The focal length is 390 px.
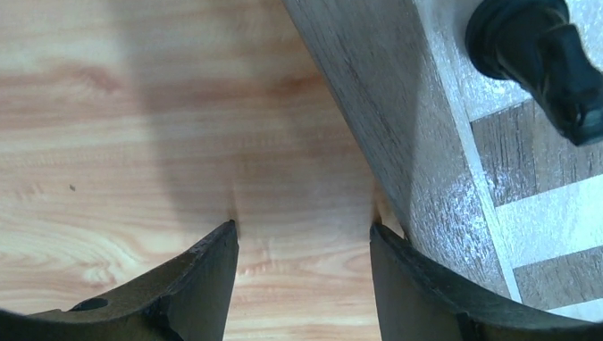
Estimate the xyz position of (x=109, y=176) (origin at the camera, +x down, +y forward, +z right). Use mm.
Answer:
(2, 136, -67)

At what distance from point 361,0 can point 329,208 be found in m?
0.076

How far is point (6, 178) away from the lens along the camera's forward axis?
13.8 centimetres

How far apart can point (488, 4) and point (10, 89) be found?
0.433 feet

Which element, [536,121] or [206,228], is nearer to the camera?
[536,121]

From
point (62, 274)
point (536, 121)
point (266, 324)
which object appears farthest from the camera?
point (266, 324)

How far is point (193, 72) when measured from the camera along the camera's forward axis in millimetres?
111

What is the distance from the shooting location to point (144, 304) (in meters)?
0.072

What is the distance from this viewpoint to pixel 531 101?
9.5cm

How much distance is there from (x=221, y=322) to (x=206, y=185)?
4.7 cm

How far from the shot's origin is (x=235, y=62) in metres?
0.109

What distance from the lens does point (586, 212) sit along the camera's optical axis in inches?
4.34

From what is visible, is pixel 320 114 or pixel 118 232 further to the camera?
pixel 118 232

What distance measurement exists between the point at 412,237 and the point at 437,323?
0.050 meters

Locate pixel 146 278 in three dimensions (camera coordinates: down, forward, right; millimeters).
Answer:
(25, 90, -36)

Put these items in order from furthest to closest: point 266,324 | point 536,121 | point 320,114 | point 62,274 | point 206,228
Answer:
point 266,324, point 62,274, point 206,228, point 320,114, point 536,121

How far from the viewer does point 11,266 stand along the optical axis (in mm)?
171

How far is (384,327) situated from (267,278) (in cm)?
6.5

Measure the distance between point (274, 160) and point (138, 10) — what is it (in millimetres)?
58

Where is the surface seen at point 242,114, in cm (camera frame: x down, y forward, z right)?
(-1.7, 11.9, -1.8)

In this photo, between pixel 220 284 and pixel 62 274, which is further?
pixel 62 274

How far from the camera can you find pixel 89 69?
0.112 m

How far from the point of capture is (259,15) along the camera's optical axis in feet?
0.331
